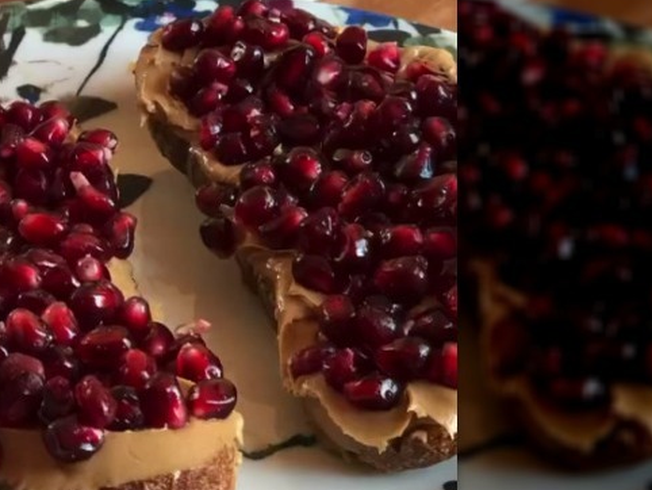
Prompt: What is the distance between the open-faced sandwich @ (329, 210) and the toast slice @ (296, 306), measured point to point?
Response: 1.0 inches

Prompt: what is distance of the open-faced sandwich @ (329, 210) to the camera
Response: 13.9 inches

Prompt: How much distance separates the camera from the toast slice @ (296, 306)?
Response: 13.5 inches

